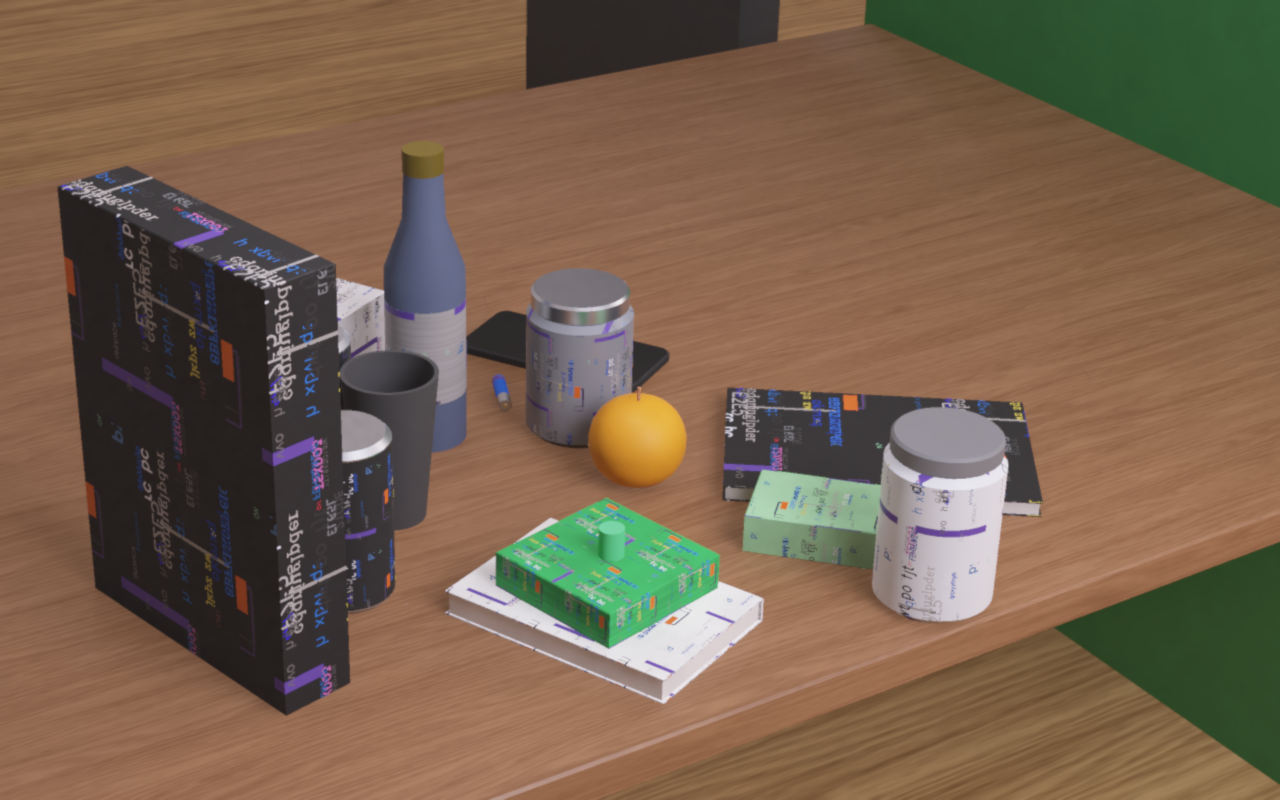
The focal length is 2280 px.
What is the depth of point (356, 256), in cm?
202.1
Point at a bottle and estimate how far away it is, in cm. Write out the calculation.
Position in the image: (429, 288)
Edges: (384, 297), (465, 296)
Size in pixels = √((465 − 384)² + (297 − 296)²) = 81 px
Real size ≈ 5.9 cm
Distance from the camera = focal length × real size ÷ size in pixels = 2280 × 5.9 ÷ 81 = 166.1 cm
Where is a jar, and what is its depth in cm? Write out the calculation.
Position in the image: (576, 351)
Edges: (580, 268), (580, 447)
Size in pixels = 447 − 268 = 179 px
Real size ≈ 13.4 cm
Distance from the camera = focal length × real size ÷ size in pixels = 2280 × 13.4 ÷ 179 = 170.7 cm
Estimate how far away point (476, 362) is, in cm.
184.3
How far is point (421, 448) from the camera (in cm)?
158.2
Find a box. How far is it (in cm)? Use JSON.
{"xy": [601, 587], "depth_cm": 146.4}
